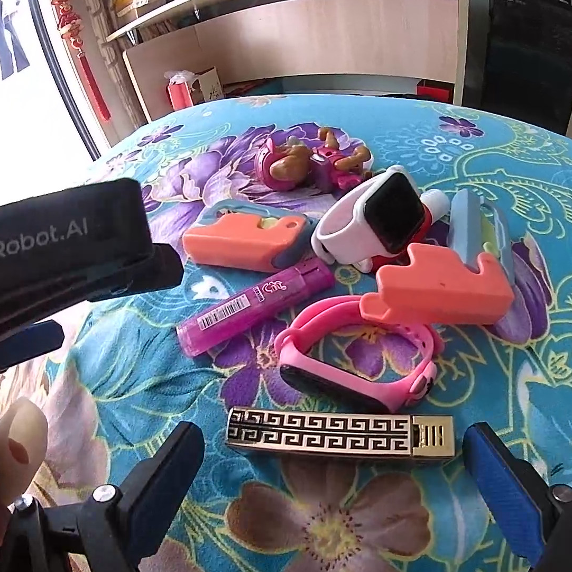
To put the white smartwatch where the magenta tube is, should it go right or left in the photo? Left
relative to the pink wristband, is the magenta tube left or right in the picture? Left
In the image, to move the white smartwatch to the magenta tube, is the direction down or up? Down
